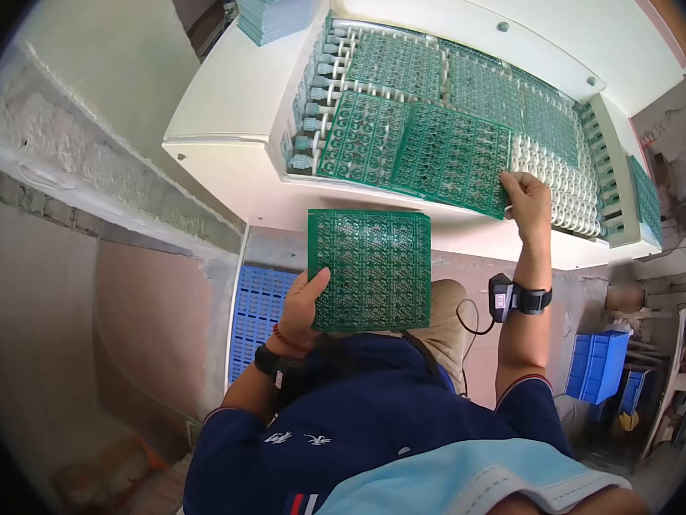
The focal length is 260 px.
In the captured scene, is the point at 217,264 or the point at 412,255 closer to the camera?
the point at 412,255

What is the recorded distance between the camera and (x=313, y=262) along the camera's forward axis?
35.1cm

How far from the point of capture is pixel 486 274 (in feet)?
4.101

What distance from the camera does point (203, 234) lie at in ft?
2.725

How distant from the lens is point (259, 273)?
1.219 metres

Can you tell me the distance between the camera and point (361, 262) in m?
0.352

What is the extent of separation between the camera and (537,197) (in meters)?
0.267

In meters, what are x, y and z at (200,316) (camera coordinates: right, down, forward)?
(-0.717, 0.299, 1.166)

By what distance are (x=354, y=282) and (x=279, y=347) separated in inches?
5.56

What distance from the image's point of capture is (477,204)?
1.060ft

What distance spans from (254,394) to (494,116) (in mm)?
610

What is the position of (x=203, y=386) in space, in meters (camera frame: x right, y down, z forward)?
(-0.735, 0.678, 1.115)

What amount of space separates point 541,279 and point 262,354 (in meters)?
0.406

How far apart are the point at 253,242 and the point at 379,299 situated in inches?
40.71

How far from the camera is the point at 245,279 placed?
1.212 meters

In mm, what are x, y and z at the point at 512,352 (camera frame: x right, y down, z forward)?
(254, 147, 318)

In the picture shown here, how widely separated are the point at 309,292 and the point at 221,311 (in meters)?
1.067

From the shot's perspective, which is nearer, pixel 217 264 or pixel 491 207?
pixel 491 207

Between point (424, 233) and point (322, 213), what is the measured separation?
0.149 meters

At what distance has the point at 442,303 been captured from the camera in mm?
659
